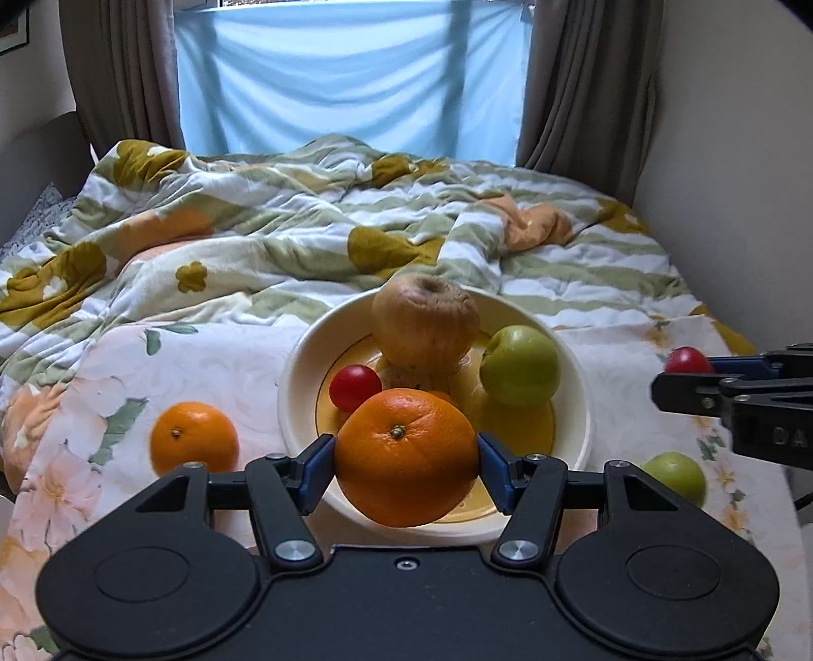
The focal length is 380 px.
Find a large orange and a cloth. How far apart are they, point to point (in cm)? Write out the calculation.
Large orange: at (407, 460), depth ≈ 12.2 cm
Cloth: at (591, 60), depth ≈ 82.9 cm
Gap in the image plane ≈ 114.5 cm
Depth gap = 82.9 − 12.2 = 70.7 cm
Straight-line distance = √(gap in the image plane² + depth gap²) = √(114.5² + 70.7²) = 134.6 cm
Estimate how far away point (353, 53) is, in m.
1.012
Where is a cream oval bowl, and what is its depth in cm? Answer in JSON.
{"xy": [348, 322], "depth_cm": 27.7}
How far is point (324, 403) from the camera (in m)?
0.247
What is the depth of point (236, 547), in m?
0.058
